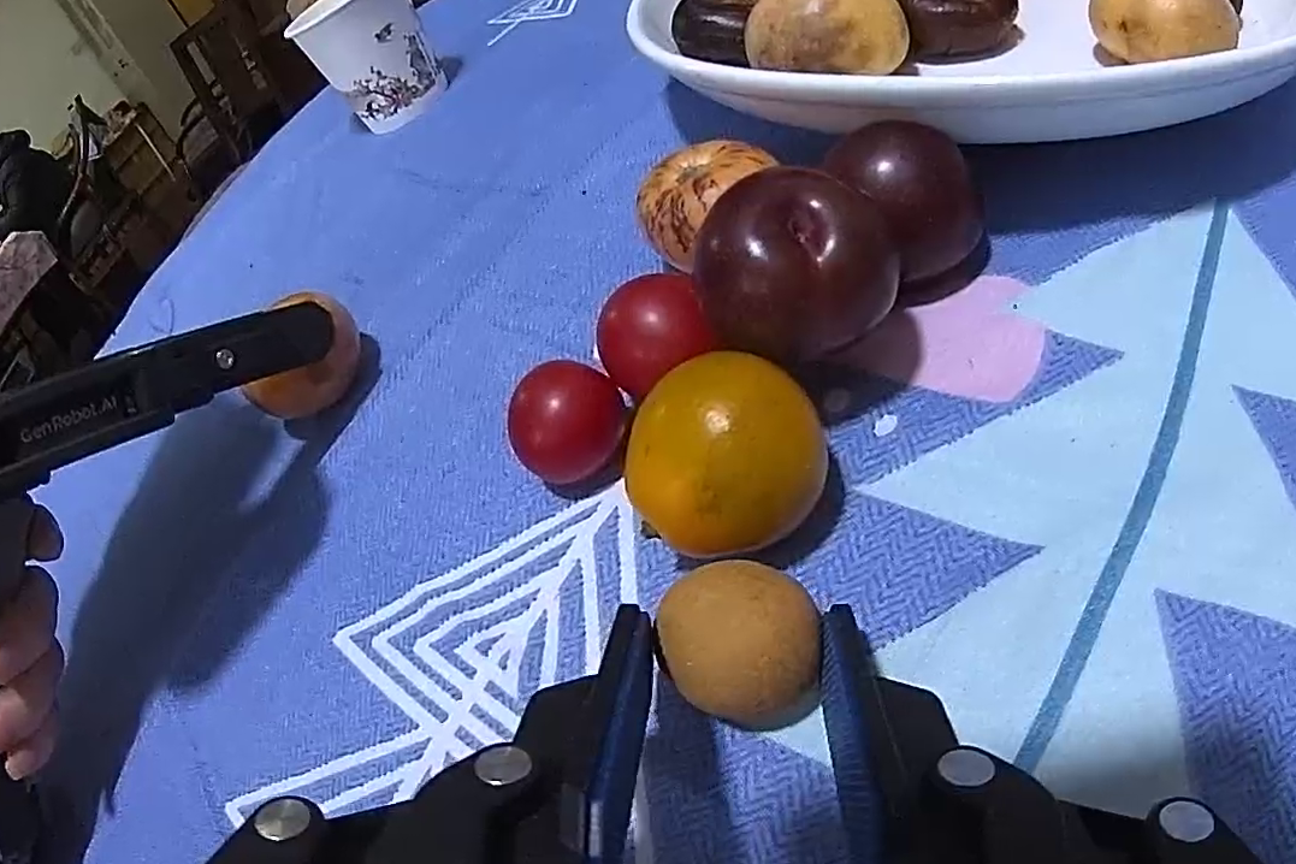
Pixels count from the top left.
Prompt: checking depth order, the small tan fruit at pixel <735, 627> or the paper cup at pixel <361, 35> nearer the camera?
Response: The small tan fruit.

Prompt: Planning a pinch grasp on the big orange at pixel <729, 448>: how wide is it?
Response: 3.6 cm.

